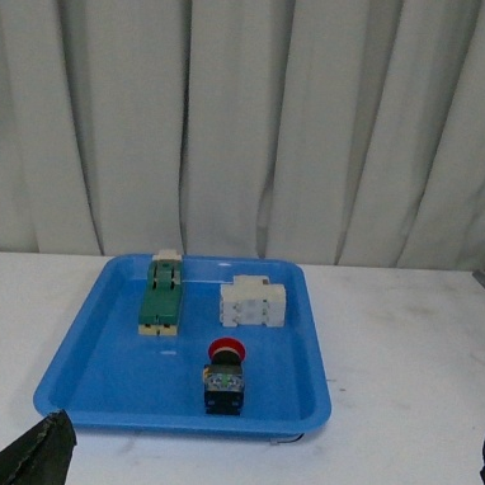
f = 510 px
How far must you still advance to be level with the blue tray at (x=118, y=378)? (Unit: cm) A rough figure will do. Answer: 34 cm.
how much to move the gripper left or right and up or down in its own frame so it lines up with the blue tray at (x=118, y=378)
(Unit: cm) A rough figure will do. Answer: Left: 12 cm / down: 25 cm.
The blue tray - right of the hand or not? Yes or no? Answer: No.
